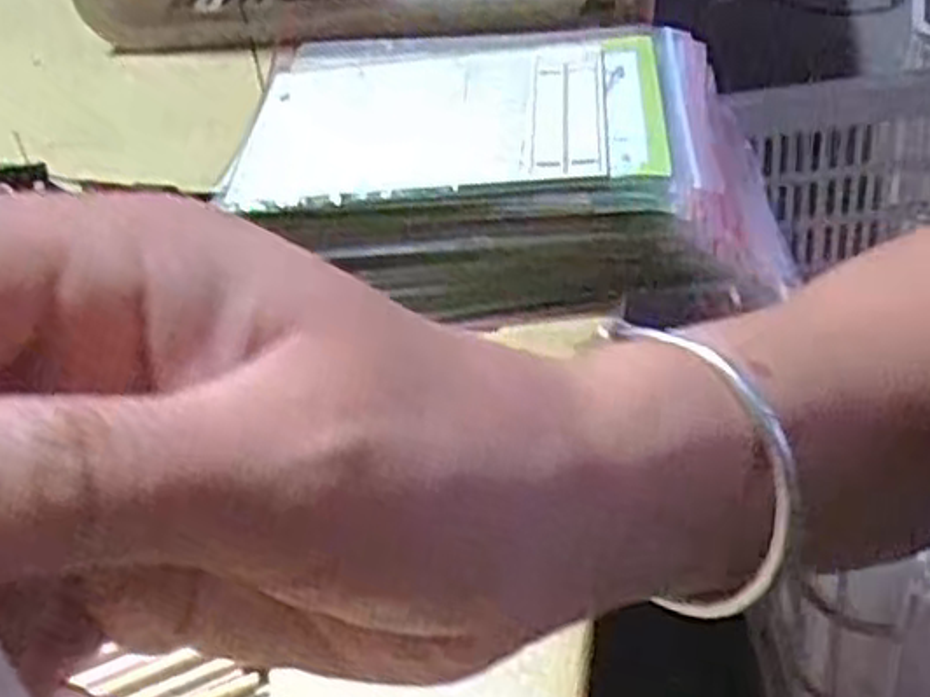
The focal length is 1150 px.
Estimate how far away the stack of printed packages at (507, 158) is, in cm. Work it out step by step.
Edge pixels: (218, 194), (768, 198)
True size: about 29.4 cm
Apparent size = sqrt((768 - 218)^2 + (198 - 194)^2) = 550 px
Distance from the camera = focal length * true size / apparent size = 1150 * 29.4 / 550 = 61.5 cm
